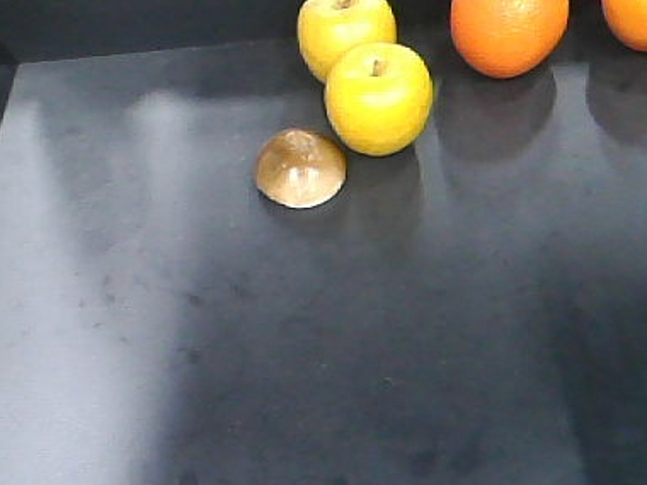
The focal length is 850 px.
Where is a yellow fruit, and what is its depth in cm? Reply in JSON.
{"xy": [378, 89], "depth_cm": 60.8}
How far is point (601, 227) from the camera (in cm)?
59.6
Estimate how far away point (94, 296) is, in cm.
59.4
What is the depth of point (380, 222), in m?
0.615
